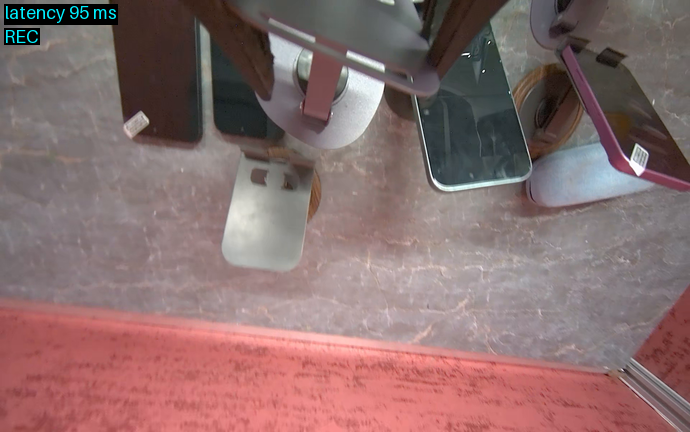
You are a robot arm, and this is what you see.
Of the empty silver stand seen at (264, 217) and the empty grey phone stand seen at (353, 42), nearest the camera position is the empty grey phone stand.
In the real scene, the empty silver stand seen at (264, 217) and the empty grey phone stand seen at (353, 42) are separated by seventeen centimetres, point to point.
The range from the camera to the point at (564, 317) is forty centimetres.
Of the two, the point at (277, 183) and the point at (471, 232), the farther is the point at (471, 232).
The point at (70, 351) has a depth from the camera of thirty centimetres.
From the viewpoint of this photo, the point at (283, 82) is fifteen centimetres away.
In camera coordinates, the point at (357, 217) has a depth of thirty-one centimetres.
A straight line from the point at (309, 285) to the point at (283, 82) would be twenty-five centimetres long.
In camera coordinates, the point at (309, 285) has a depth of thirty-four centimetres.
